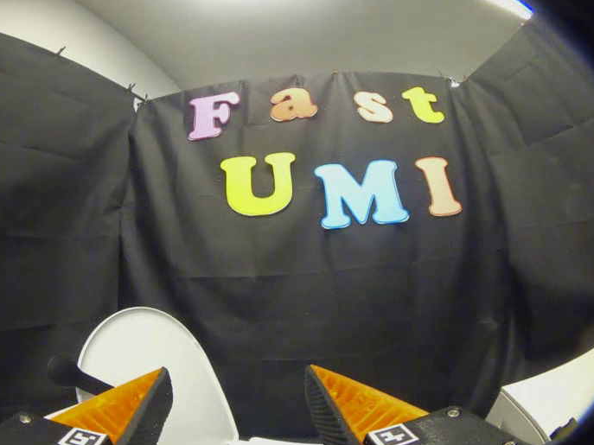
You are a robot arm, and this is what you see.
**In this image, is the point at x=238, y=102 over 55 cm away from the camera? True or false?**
true

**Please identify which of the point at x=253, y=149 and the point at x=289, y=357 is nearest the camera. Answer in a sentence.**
That would be the point at x=289, y=357.

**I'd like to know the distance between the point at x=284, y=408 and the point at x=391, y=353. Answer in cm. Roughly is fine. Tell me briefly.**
Best guess: 52 cm.

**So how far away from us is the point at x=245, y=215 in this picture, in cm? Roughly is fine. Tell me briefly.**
Roughly 111 cm from the viewpoint.

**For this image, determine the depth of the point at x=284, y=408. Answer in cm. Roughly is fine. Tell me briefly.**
95 cm or so.

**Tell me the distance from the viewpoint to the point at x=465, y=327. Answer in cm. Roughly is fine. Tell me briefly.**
Close to 100 cm.

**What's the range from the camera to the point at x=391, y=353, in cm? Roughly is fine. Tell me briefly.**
99 cm from the camera.

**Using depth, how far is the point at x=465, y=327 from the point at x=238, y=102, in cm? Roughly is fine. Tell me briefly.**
approx 156 cm

